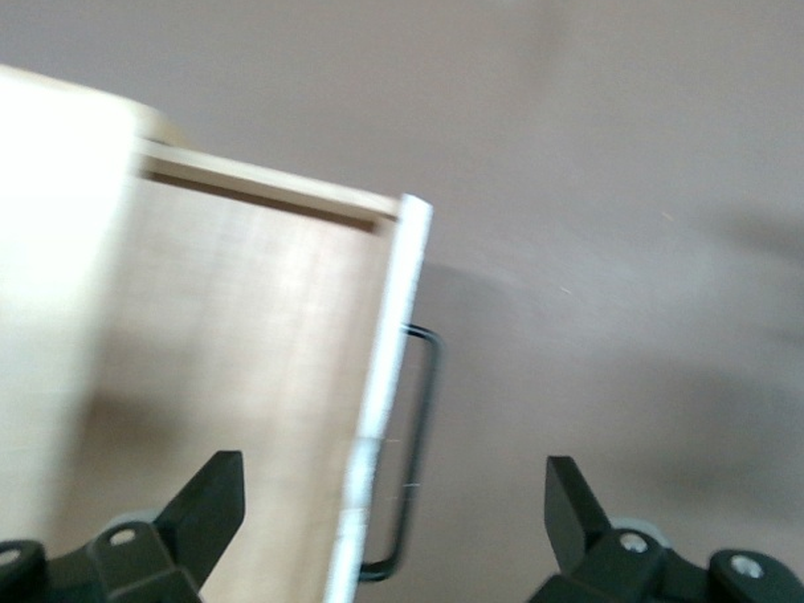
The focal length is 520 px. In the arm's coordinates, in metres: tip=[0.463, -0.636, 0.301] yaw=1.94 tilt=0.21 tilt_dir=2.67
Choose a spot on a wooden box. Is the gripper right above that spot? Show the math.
Wooden box: pixel (52, 297)
Spot straight below the gripper: (376, 416)
Offset right in the picture: about -0.155 m
Offset up in the picture: about 0.066 m
Picture right, in the arm's axes = (cos(yaw), sin(yaw)) = (cos(1.94), sin(1.94)) = (-0.361, 0.933)
Picture up, in the arm's axes = (-sin(yaw), cos(yaw)) = (-0.933, -0.361)
Move = offset right * picture right + offset up * picture up = -0.155 * (-0.361, 0.933) + 0.066 * (-0.933, -0.361) = (-0.006, -0.168) m
Target = tip + move = (0.463, -0.636) + (-0.006, -0.168) = (0.457, -0.804) m
Distance to move = sqrt((-0.006)^2 + (-0.168)^2) = 0.168 m
Lined up (within 0.02 m)? 0.168 >= 0.02, so no
